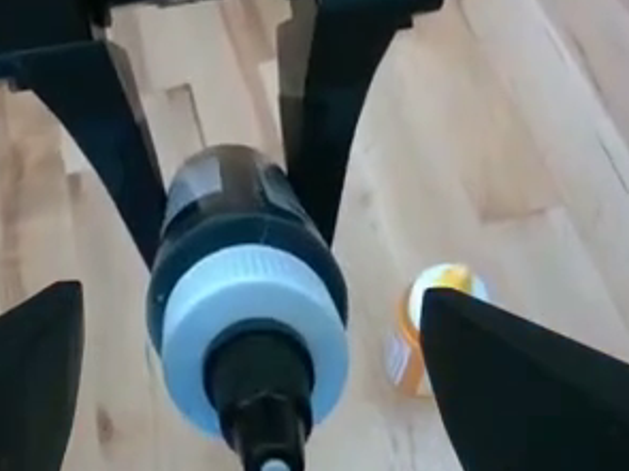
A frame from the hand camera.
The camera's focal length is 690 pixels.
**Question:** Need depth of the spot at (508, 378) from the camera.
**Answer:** Approx. 88mm

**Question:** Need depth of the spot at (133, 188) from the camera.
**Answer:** Approx. 158mm

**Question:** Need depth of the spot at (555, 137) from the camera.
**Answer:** Approx. 408mm

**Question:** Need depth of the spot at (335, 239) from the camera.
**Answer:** Approx. 383mm

